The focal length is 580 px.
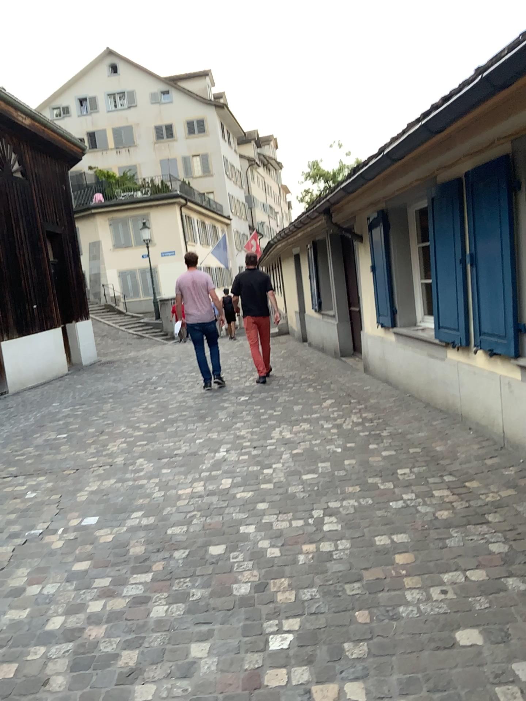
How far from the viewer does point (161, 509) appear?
3656 millimetres

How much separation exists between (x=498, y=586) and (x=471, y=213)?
257 cm

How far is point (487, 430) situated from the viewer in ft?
14.0

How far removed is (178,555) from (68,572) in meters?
0.56

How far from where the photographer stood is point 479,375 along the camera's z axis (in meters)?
4.40

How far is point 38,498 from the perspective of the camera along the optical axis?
4.11 metres

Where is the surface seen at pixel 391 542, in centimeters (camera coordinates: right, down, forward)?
(63, 96, 289)

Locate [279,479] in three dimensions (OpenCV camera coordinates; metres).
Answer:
(0.10, 0.88, 3.94)

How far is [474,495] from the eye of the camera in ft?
10.8

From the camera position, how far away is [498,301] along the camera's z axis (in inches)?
152

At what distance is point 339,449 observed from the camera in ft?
14.5

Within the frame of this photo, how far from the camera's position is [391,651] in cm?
212

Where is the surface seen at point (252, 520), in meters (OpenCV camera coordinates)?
(-0.07, 0.98, 3.35)

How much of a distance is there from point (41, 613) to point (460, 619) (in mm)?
1812

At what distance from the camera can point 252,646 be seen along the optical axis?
7.37 ft

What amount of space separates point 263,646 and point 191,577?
2.12ft

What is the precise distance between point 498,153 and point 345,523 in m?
2.35

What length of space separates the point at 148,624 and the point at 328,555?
35.3 inches
